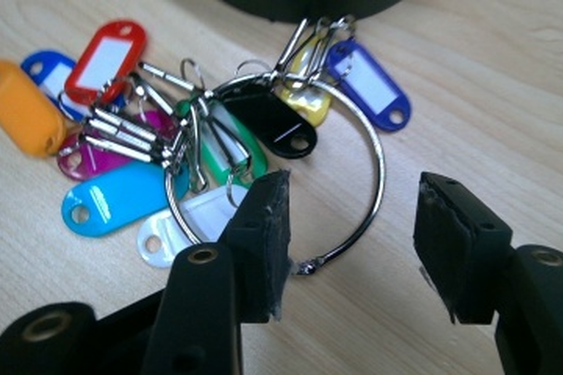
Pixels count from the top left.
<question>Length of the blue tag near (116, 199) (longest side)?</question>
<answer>3.9 cm</answer>
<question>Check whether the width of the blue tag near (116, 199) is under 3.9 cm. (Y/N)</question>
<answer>Y</answer>
